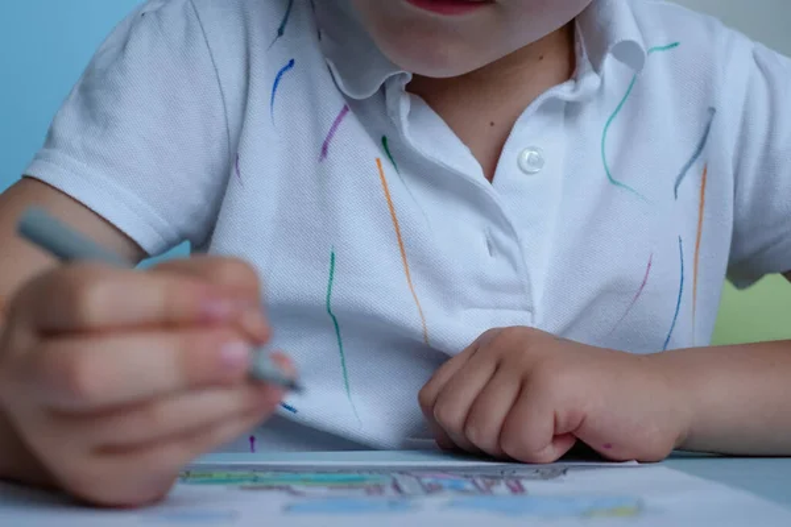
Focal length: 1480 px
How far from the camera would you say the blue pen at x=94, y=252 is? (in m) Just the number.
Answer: 0.525
